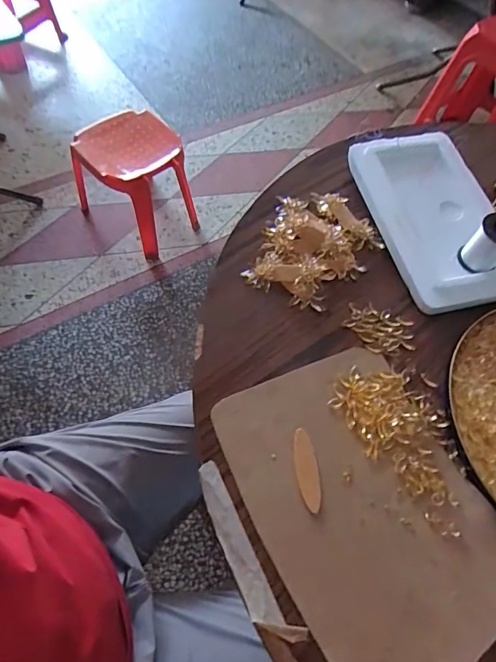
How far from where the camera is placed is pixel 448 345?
0.464 meters

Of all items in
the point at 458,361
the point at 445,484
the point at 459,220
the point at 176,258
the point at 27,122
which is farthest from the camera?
the point at 27,122

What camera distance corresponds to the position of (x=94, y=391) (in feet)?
3.876

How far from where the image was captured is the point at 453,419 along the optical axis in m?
0.422

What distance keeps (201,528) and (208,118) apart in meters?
1.639

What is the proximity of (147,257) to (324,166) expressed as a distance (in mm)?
930

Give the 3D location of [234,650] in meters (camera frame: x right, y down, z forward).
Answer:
(-0.015, 0.342, 0.466)

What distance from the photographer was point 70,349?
125.0cm

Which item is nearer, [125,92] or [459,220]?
[459,220]

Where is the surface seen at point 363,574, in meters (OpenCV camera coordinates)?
(0.093, 0.196, 0.351)

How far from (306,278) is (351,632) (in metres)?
0.322

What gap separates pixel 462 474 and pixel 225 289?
296mm

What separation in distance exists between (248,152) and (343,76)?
645 mm

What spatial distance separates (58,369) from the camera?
1.214 metres

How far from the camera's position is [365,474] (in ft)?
1.281

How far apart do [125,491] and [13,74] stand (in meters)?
2.274

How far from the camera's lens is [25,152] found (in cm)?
168.5

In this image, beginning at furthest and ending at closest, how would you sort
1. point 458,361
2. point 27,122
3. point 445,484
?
point 27,122
point 458,361
point 445,484

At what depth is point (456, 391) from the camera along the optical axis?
0.437m

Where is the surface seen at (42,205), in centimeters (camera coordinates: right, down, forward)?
(-70.9, -43.1, 150.0)

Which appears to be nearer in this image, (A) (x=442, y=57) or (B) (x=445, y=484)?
(B) (x=445, y=484)

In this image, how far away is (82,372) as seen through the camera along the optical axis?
47.84 inches
